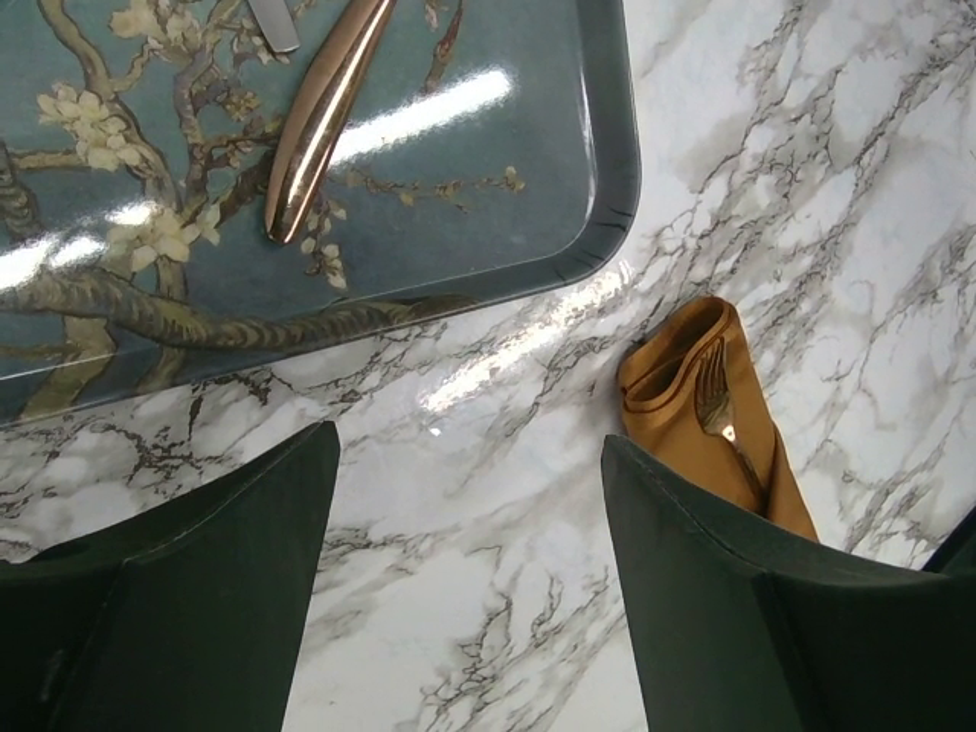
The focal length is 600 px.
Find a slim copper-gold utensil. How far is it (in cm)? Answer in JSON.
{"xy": [316, 121], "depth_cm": 19.9}
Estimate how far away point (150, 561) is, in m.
0.071
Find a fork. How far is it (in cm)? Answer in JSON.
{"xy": [712, 400], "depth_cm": 29.7}
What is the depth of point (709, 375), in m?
0.284
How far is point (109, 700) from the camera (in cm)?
6.6
